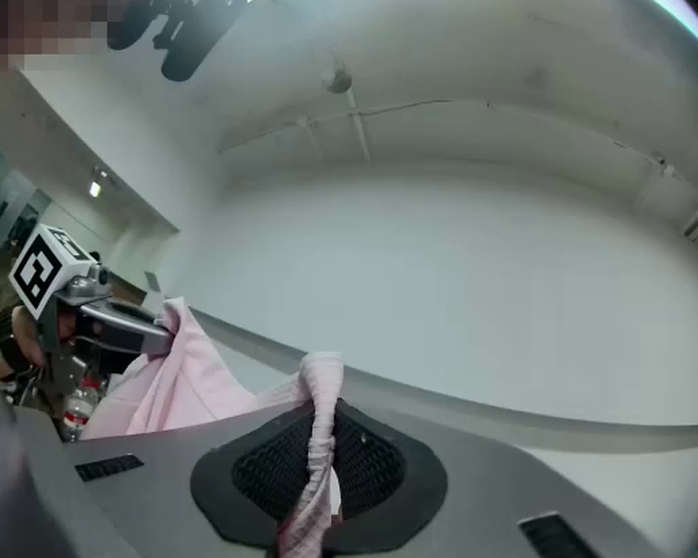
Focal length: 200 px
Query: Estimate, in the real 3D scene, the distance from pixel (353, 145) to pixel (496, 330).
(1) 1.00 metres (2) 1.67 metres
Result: 2
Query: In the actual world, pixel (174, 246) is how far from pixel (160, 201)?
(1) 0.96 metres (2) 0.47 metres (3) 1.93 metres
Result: 2
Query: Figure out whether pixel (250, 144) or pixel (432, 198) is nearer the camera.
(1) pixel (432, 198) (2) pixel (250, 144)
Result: 1
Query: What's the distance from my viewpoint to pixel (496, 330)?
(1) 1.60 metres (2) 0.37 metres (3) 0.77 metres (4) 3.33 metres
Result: 3
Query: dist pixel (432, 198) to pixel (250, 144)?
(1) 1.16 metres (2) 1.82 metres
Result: 2
